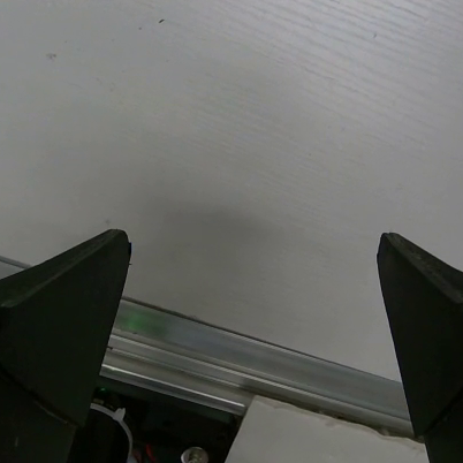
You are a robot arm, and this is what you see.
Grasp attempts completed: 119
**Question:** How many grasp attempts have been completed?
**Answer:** 119 grasp attempts

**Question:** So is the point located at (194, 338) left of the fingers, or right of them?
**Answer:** left

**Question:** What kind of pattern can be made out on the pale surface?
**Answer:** It has faint, fine lines like wood grain, most visible toward the top right.

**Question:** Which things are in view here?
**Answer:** Gripper fingers, a pale surface, metal edging, a whitish flat piece, and some small parts in a dark area.

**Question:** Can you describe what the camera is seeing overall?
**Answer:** Two dark, pointed gripper fingers reach in from the left and right over a pale, mostly bare surface. Silvery metal edging runs along the lower side of that surface. Beyond it are a dark area with some small parts and a flat whitish piece.

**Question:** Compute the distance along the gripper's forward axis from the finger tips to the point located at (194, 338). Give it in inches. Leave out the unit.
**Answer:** 1.4

